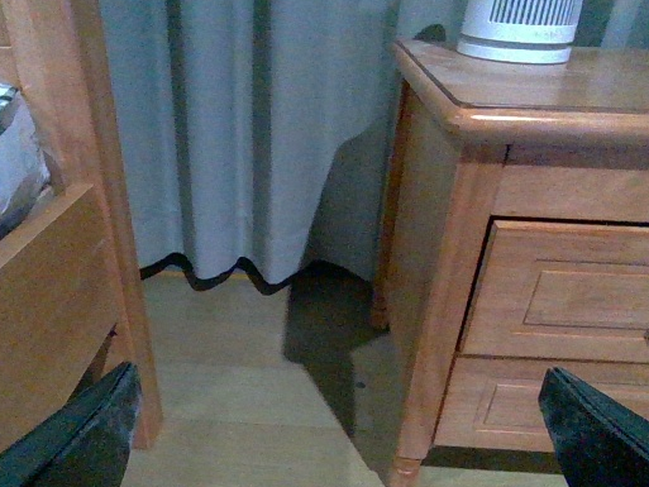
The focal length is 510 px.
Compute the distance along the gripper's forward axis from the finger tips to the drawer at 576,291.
~0.305 meters
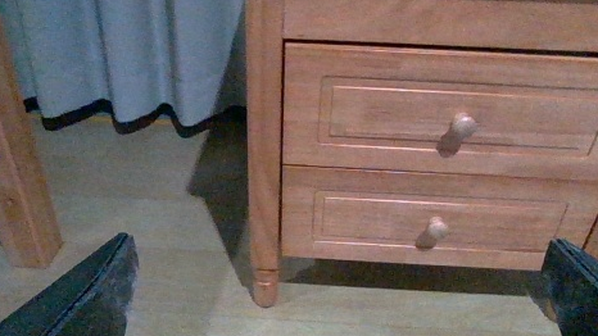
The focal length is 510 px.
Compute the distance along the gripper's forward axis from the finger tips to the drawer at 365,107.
~0.393 meters
